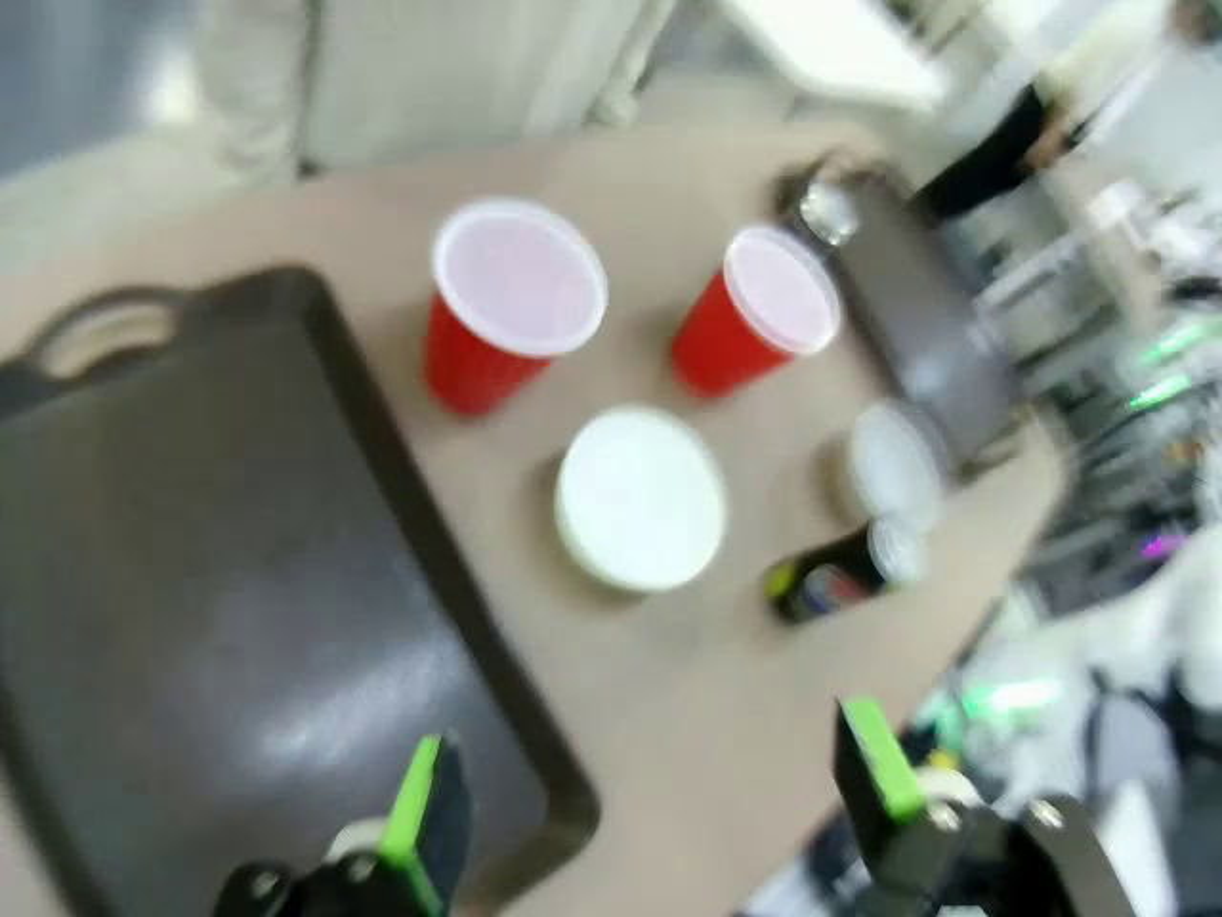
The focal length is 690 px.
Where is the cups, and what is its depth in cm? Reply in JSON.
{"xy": [512, 308], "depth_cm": 39.4}
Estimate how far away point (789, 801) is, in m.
0.450
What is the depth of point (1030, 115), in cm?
164.3
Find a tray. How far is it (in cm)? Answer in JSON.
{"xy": [193, 575], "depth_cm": 32.2}
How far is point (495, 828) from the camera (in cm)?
35.5
